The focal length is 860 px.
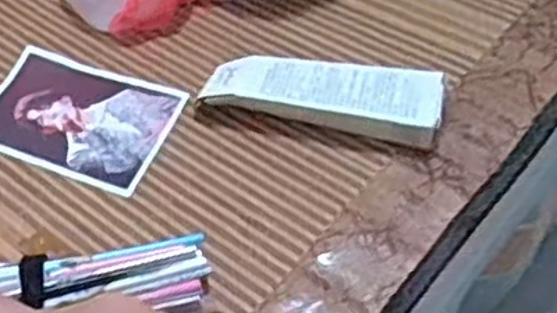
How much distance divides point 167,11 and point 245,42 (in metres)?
0.050

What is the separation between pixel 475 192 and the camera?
0.431 m

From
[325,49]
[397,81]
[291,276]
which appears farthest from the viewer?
[325,49]

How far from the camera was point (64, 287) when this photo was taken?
1.190ft

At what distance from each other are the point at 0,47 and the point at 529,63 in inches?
11.90

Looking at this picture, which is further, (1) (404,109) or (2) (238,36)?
(2) (238,36)

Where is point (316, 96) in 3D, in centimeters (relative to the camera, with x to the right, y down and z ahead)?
(1.9, -3.0, 44.2)

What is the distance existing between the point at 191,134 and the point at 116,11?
0.314 ft

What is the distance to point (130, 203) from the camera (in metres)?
0.434

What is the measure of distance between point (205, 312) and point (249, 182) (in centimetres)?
9.0

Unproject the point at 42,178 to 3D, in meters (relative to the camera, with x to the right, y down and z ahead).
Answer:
(-0.123, 0.012, 0.442)

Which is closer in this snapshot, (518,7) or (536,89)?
(536,89)

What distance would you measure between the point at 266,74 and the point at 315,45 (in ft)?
0.209

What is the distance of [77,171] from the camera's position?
0.445 m

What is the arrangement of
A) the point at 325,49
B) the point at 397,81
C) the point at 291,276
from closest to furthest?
the point at 291,276, the point at 397,81, the point at 325,49

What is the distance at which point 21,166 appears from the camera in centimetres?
44.7

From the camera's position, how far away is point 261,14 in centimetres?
52.7

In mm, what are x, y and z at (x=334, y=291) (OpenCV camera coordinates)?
(24, 60, 397)

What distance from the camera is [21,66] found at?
0.492 m

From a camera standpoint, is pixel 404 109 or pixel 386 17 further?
pixel 386 17

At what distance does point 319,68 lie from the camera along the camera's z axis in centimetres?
45.7

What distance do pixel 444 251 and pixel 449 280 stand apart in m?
0.221

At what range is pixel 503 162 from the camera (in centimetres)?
44.5
